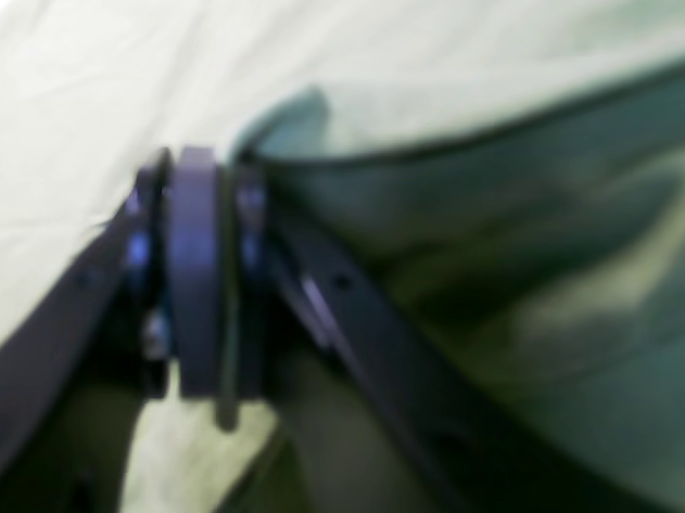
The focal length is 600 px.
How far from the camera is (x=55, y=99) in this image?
310 millimetres

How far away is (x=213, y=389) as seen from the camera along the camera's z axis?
93mm

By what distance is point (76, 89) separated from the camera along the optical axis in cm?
30.1

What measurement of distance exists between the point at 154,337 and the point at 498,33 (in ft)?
0.447

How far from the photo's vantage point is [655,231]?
0.405 ft

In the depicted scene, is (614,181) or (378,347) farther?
(614,181)

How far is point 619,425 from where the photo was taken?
0.395 feet

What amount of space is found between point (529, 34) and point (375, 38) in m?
0.050

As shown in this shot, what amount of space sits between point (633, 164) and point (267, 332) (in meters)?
0.078

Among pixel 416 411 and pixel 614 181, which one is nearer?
pixel 416 411

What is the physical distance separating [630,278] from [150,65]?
226 millimetres

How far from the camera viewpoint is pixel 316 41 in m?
0.216

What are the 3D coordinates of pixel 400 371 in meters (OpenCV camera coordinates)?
(0.006, 0.013, 0.071)

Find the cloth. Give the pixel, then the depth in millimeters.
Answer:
[496, 10], 180 millimeters

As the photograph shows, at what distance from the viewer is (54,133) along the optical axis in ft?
0.972

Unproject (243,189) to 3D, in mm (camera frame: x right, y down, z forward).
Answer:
(-17, -11, 99)

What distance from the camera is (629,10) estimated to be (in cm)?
16.1

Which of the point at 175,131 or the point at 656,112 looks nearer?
the point at 656,112
